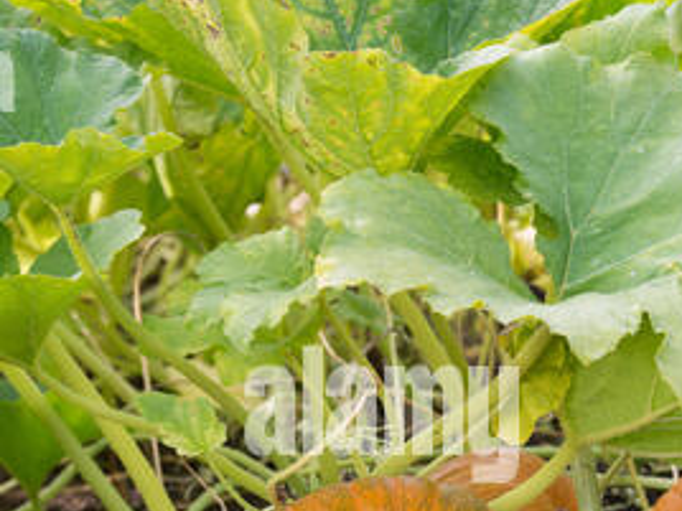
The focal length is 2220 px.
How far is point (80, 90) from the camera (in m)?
1.72
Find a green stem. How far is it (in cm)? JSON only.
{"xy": [143, 331], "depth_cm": 179.6}
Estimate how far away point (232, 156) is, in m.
2.23
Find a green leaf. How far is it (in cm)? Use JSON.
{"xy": [329, 3], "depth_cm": 169.4}
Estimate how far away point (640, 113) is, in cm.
159.5
